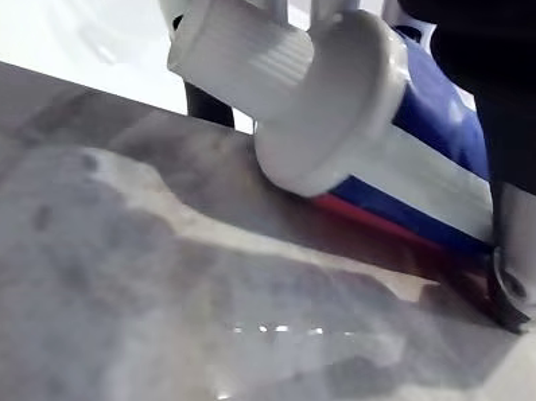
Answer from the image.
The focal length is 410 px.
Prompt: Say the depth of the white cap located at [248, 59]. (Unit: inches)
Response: 3.0 in.

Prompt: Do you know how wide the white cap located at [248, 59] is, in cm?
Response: 2.6 cm.

